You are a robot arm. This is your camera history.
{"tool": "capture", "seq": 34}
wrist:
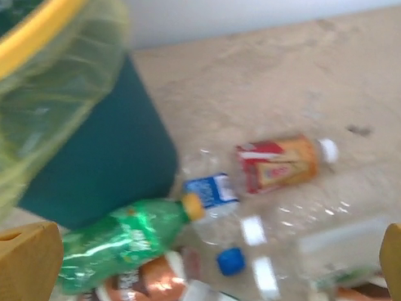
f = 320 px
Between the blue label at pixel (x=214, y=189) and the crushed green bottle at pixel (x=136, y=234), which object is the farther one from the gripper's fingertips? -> The blue label
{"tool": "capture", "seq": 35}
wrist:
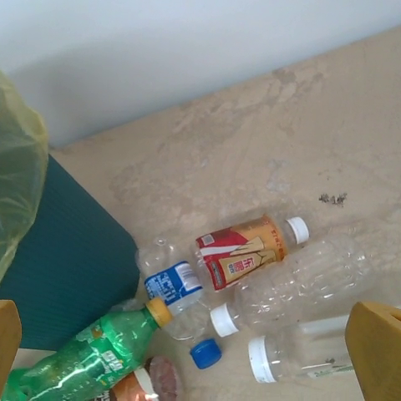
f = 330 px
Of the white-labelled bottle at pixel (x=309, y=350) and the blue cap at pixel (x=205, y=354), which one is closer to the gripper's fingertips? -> The white-labelled bottle
